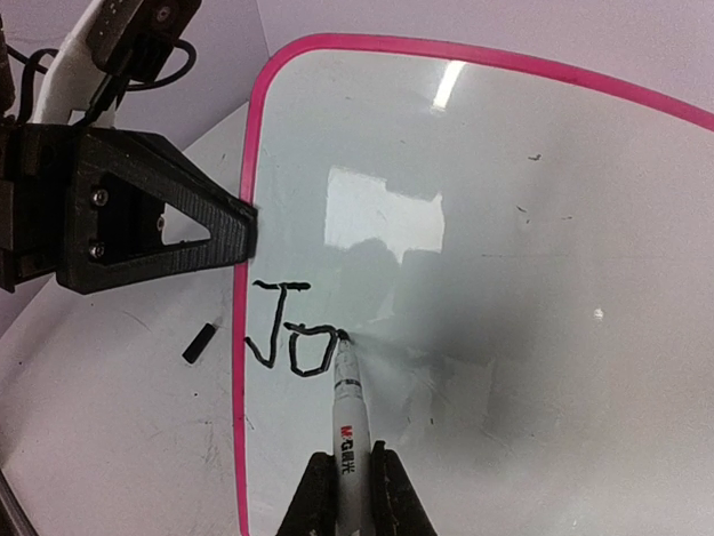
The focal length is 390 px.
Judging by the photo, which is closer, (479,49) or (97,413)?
(479,49)

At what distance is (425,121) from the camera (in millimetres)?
115

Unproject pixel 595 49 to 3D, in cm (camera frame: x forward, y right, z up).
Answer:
(38.4, 30.3, 27.7)

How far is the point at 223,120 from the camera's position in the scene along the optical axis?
2.064 ft

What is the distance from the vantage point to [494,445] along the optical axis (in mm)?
141

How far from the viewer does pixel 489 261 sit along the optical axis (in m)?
0.123

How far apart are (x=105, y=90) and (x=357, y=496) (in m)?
0.180

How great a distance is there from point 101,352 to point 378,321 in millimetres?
366

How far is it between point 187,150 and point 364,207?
557 mm

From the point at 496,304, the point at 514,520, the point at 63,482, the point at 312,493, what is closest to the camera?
the point at 312,493

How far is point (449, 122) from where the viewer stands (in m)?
0.113

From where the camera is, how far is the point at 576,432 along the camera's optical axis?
13.1cm

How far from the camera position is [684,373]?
11.3 centimetres

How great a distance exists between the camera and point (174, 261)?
137 millimetres

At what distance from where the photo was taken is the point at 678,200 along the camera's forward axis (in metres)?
0.099

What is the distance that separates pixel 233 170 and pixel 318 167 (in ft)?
1.423

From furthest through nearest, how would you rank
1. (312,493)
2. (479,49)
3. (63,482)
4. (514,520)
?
(63,482)
(514,520)
(479,49)
(312,493)

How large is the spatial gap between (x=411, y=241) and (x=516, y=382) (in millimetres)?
65

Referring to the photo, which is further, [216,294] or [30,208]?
[216,294]

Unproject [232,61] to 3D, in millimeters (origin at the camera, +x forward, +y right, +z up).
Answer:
(647, -233, 390)

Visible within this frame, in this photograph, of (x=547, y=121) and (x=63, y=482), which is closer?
(x=547, y=121)

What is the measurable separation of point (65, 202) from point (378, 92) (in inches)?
4.87

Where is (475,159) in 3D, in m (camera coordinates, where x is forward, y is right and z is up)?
(0.115, 0.037, 0.033)
